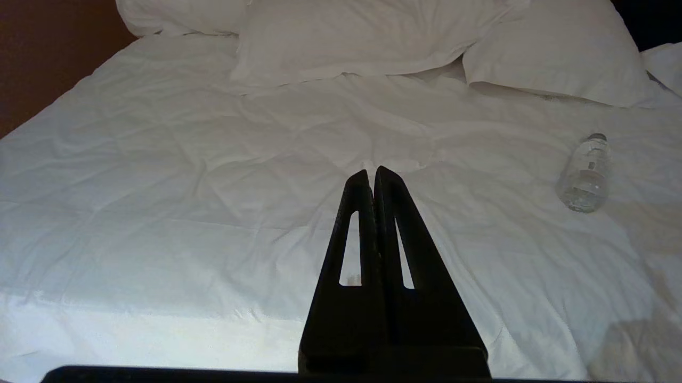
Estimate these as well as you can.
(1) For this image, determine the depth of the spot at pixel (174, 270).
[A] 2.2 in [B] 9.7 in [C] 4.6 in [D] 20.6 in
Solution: D
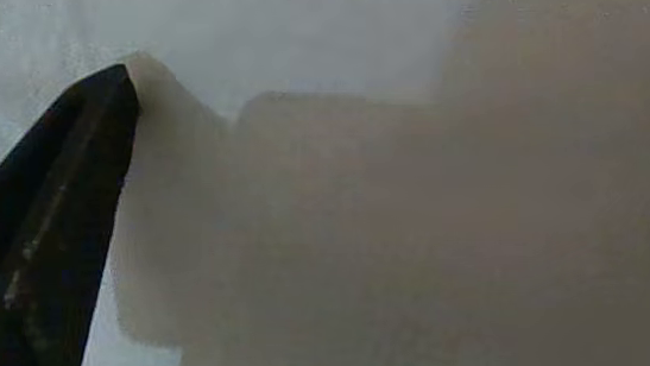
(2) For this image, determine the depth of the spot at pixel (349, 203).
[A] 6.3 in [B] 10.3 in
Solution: B
